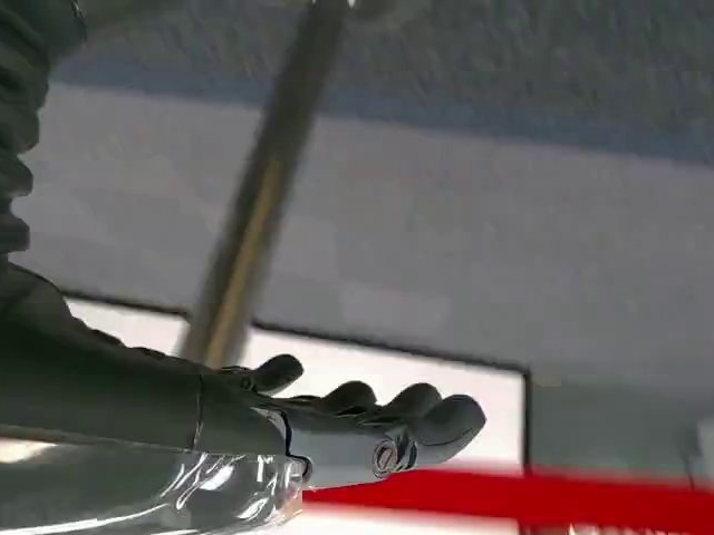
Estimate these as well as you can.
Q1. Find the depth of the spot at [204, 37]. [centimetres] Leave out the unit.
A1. 112.5

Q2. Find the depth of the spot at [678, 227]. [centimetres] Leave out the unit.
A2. 145.9

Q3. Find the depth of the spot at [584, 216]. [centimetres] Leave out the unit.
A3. 147.6

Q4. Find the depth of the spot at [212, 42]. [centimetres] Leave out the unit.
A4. 113.5

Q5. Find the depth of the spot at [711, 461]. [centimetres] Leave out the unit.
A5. 303.2

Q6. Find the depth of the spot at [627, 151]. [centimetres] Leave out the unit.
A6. 121.8

